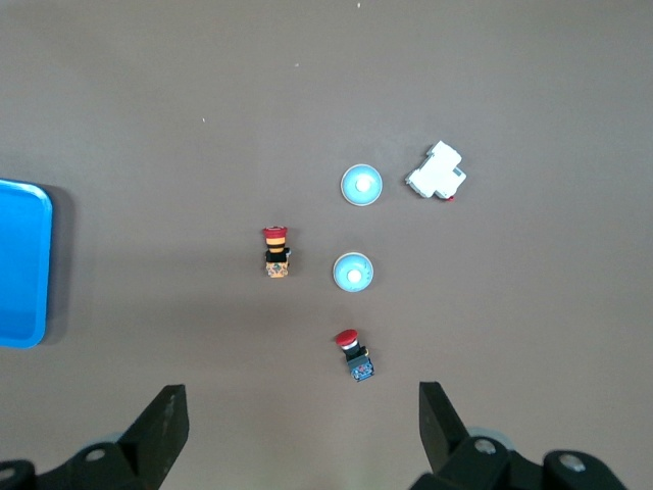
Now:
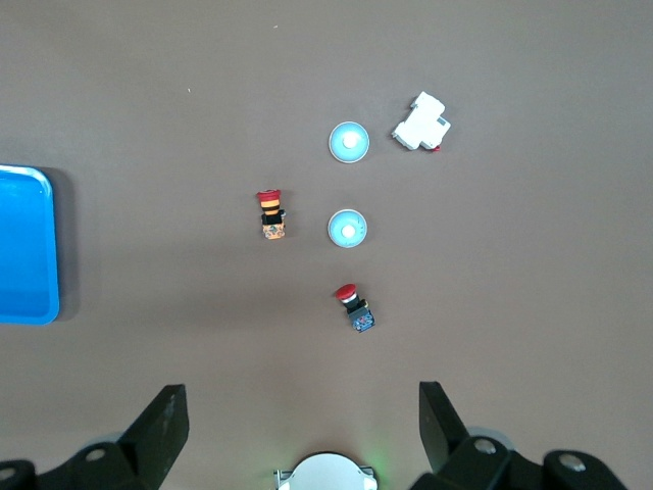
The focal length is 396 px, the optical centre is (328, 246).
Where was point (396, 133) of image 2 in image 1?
[410, 179]
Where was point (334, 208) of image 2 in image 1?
[341, 250]
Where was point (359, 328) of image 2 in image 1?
[358, 377]
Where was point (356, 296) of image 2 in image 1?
[357, 343]
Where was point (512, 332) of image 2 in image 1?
[516, 392]
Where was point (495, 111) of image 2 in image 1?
[511, 166]
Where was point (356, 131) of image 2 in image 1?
[370, 174]
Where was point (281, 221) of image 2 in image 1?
[285, 259]
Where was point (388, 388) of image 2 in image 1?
[382, 442]
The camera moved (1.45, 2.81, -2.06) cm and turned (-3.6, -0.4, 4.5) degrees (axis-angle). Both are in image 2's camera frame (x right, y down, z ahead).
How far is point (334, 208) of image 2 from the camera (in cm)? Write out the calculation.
Match in image 1: (341, 250)
Lens distortion: small
Corrected for the turn = (341, 250) rotated by (3.6, 0.4, -4.5) degrees = (343, 224)
Disparity in y = 224 − 208 = 16 px
Pixels from centre = 224 − 246 = -22 px
Depth = (focal length × move down − pixels from centre × move ahead) / disparity = (396 × 2.81 − (-22) × (-2.06)) / 16 = (1112.76 − 45.32) / 16 = 1067.44 / 16 = 66.7 cm
